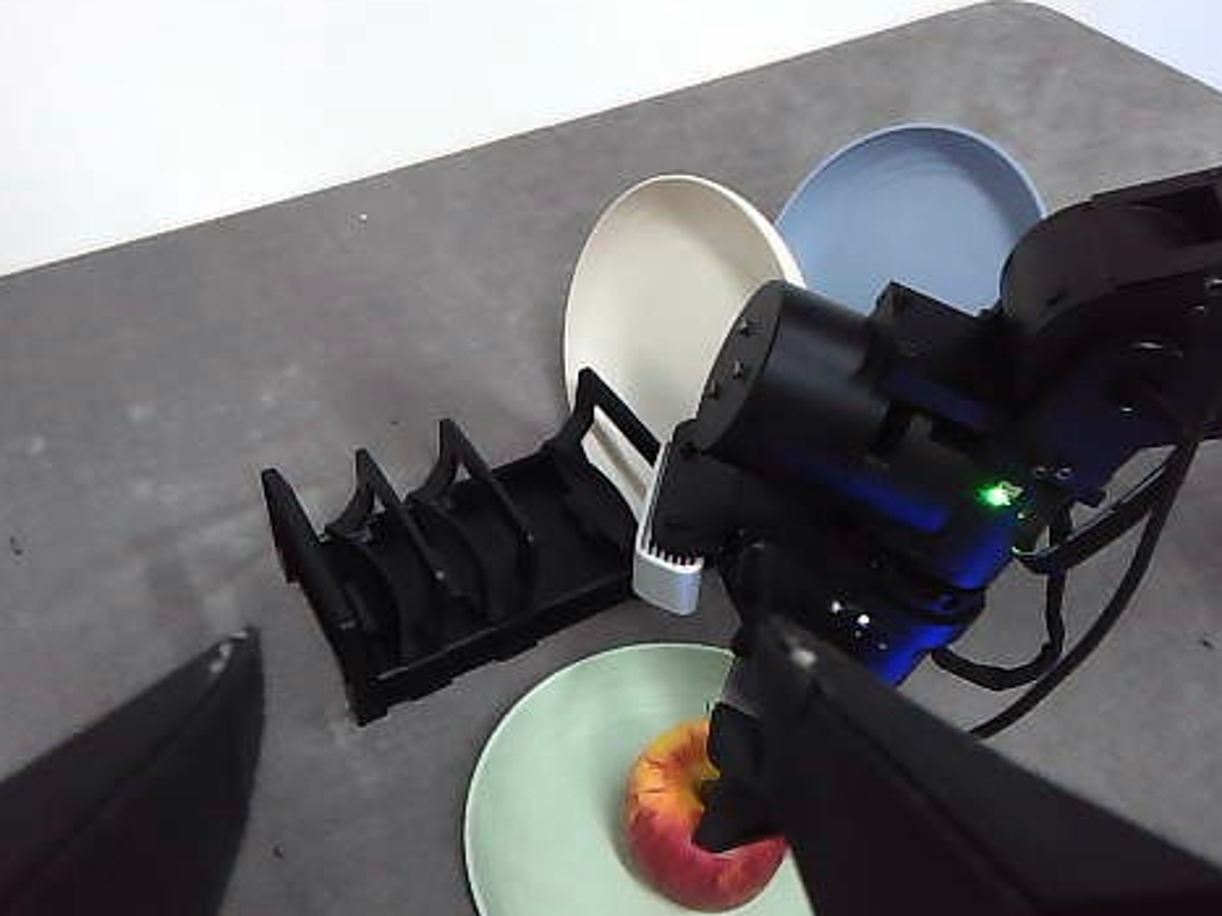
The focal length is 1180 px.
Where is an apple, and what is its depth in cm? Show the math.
Position in the image: (668, 781)
Edge pixels: (644, 751), (741, 903)
Apparent size = √((741 − 644)² + (903 − 751)²) = 180 px
Real size ≈ 7.3 cm
Distance from the camera = focal length × real size ÷ apparent size = 1180 × 7.3 ÷ 180 = 47.9 cm
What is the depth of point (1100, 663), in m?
0.62
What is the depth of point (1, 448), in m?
0.75
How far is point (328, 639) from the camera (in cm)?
64.1
